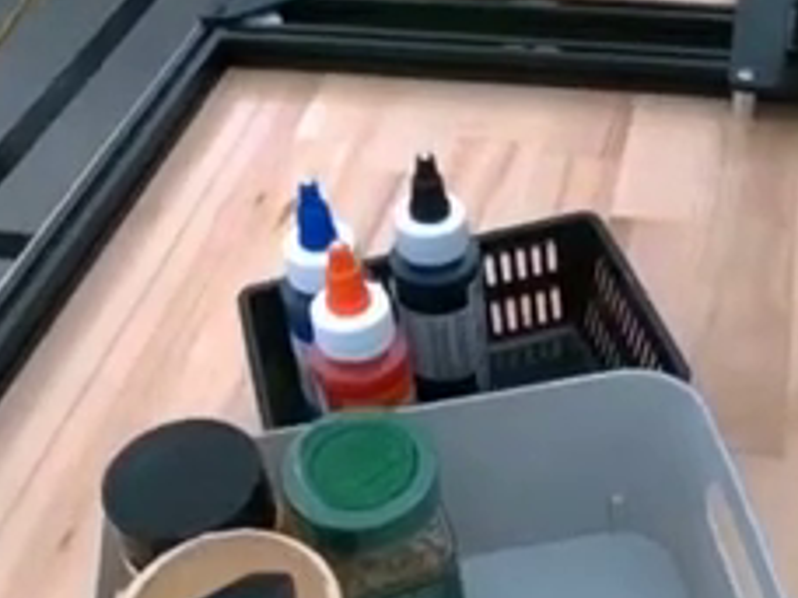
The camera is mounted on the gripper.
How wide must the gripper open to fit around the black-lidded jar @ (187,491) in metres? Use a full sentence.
Measured across, the black-lidded jar @ (187,491) comes to 0.042 metres.
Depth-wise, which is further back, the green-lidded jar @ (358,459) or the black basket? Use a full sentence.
From the camera's viewpoint, the farther of the green-lidded jar @ (358,459) and the black basket is the black basket.
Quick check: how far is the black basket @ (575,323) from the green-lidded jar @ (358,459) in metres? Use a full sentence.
distance from the black basket @ (575,323) to the green-lidded jar @ (358,459) is roughly 0.205 metres
